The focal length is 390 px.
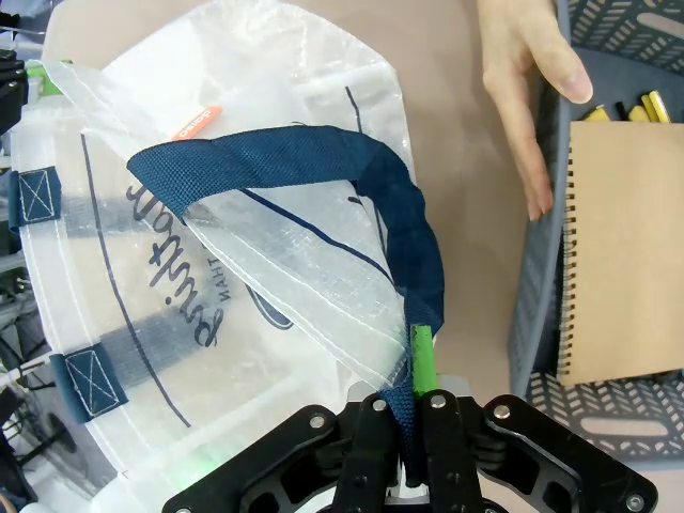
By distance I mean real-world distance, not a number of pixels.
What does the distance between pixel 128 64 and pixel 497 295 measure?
0.35 meters

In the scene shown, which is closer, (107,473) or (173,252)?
(173,252)

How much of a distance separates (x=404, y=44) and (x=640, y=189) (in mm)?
220

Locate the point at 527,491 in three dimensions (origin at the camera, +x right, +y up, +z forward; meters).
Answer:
(0.050, -0.062, 0.085)

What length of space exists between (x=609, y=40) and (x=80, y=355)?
0.41m

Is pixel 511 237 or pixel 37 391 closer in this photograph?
pixel 511 237

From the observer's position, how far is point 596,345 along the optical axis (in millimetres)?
246

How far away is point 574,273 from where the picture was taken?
245 millimetres

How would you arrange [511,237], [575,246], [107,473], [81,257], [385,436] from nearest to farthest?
[385,436] → [81,257] → [575,246] → [511,237] → [107,473]

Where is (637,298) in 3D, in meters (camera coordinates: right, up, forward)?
(0.220, -0.026, 0.230)

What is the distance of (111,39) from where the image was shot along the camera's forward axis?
0.36 m

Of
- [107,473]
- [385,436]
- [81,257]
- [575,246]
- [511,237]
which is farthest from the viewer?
[107,473]

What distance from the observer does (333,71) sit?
0.26m

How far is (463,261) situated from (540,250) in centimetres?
10.6

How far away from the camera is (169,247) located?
23.8 cm

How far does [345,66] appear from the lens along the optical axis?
26.0 centimetres

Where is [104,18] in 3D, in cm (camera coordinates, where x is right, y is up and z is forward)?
(-30.8, 31.7, 35.8)

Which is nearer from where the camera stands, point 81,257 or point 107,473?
point 81,257

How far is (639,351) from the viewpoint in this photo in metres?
0.23

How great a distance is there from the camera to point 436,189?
310mm

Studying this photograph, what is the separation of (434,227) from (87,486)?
9.743 ft

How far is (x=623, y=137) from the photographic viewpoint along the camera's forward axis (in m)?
0.21
